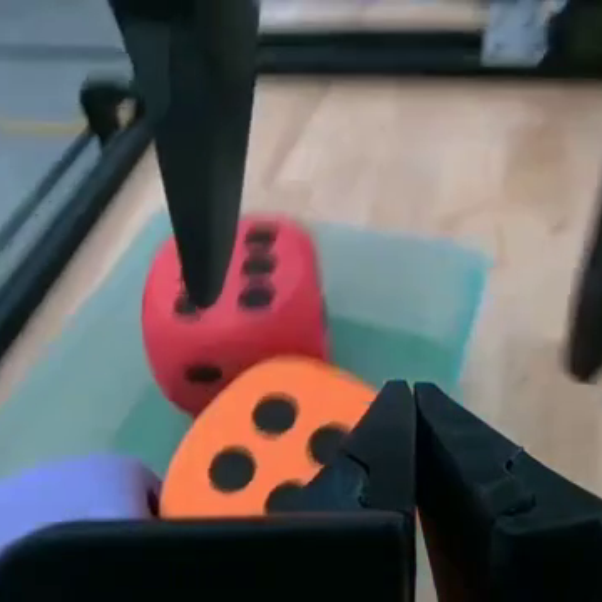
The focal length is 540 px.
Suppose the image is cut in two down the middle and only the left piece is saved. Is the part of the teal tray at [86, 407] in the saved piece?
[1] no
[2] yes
2
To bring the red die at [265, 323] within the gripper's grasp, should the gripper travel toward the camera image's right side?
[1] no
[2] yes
1
